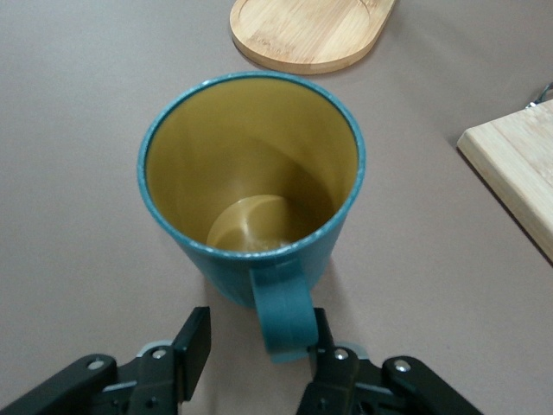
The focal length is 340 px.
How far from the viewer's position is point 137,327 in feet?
0.607

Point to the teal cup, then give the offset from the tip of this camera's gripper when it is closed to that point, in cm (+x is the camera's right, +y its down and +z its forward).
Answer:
[251,191], offset (-0.7, -7.4, 3.7)

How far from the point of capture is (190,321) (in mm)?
145

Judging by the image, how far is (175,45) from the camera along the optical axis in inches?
11.99

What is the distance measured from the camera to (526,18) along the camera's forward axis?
12.41 inches

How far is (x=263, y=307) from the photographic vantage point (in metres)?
0.107

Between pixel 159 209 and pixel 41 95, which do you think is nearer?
pixel 159 209

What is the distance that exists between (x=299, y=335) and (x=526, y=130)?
0.731 feet

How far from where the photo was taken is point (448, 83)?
0.275 metres

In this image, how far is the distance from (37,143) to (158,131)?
0.185m

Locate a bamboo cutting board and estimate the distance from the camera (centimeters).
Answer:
(518, 173), 21.1 centimeters

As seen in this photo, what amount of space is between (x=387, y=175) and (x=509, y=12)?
0.782 ft

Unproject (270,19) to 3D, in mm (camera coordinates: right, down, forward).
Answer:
(-8, -175, 304)

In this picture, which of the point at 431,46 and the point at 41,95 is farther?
the point at 431,46

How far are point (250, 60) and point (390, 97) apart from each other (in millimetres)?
124

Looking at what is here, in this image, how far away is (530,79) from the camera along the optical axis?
27.5 cm

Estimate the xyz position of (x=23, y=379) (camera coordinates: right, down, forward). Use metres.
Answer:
(-0.133, 0.088, 0.173)

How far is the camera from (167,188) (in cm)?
13.8

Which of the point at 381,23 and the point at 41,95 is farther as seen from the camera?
the point at 381,23
